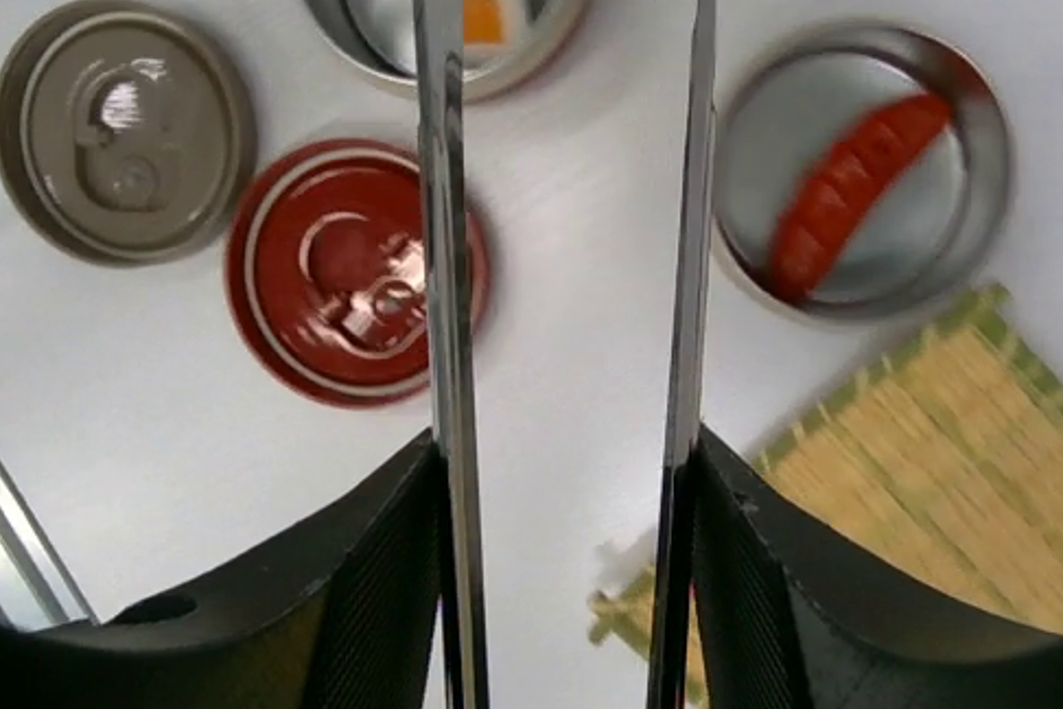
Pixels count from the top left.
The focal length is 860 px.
### Is the small tin at pixel (121, 110) positioned on the right or on the left of the red lid, as seen in the image?
Left.

### Toward the small tin at pixel (121, 110) in the image: is the red lid moved up or down?
Up.

### Is the red lid over 5 cm wide?
Yes.

